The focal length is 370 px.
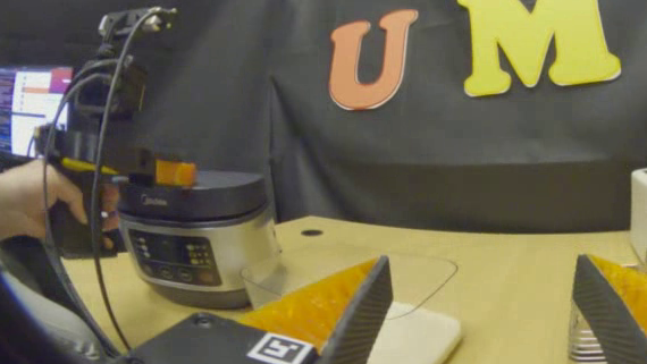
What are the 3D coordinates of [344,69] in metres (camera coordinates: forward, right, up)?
(1.098, 0.052, 0.384)

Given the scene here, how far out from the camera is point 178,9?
3.995ft

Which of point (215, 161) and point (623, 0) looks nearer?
point (623, 0)

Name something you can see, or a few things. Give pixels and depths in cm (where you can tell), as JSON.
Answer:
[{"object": "rice cooker", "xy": [199, 235], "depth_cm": 49.3}, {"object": "clear ribbed chopstick holder", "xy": [586, 348]}]

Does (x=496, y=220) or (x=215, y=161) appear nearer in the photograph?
(x=496, y=220)

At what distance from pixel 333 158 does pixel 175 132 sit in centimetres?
58.5

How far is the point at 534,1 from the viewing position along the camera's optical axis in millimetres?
609

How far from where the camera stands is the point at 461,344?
1.217 ft

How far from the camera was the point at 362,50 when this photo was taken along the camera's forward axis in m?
1.031

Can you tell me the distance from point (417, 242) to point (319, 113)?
1.934 feet

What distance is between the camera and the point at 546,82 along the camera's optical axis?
622 mm

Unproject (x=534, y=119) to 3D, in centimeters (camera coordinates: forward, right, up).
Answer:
(65.8, 42.2, 14.2)

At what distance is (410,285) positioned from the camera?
583mm

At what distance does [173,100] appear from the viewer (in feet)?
4.088

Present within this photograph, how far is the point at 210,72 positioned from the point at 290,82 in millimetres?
296

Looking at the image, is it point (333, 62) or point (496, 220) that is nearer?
point (496, 220)

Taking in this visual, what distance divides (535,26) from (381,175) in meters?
0.588

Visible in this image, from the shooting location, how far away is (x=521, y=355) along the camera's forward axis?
31.1 centimetres
